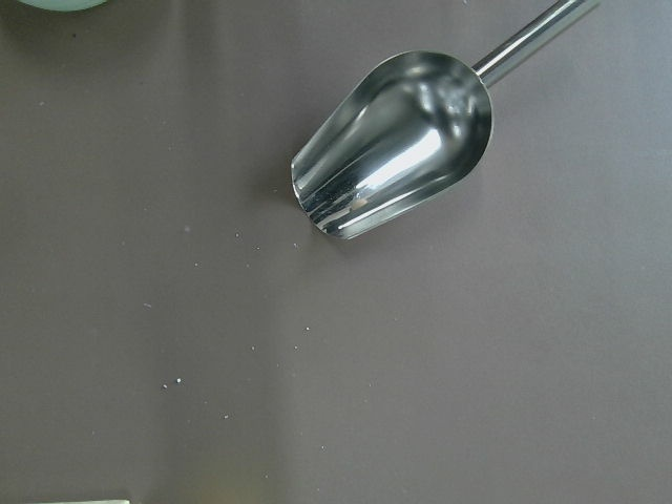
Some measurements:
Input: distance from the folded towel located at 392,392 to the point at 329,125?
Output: I don't see a folded towel.
